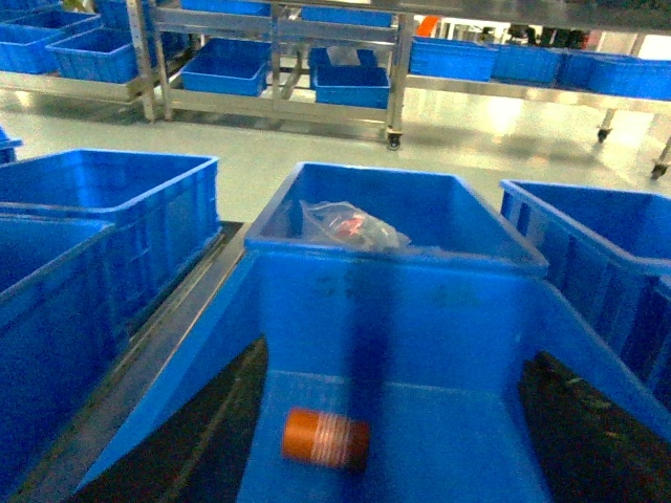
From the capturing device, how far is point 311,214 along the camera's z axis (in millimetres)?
696

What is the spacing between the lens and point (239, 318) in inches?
15.33

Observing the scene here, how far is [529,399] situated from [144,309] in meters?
0.605

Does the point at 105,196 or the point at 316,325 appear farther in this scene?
the point at 105,196

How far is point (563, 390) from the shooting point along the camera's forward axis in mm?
83

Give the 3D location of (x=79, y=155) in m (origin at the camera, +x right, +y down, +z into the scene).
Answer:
(-0.563, -0.224, 0.897)

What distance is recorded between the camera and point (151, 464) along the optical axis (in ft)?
0.211

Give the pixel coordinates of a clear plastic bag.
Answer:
(351,224)

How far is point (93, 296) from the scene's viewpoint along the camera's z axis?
0.463 metres

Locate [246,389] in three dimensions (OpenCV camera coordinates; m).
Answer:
(-0.019, 0.025, 0.083)

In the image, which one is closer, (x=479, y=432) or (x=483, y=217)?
(x=479, y=432)

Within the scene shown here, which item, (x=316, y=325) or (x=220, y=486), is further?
(x=316, y=325)

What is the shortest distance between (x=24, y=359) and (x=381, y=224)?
49.0 cm

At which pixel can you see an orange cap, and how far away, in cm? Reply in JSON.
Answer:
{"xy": [326, 438], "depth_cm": 39.4}

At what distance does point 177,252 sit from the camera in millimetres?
727

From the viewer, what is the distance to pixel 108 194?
0.938m

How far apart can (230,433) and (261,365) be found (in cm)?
1.9

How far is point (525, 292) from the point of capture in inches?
18.06

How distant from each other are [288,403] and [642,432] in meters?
0.429
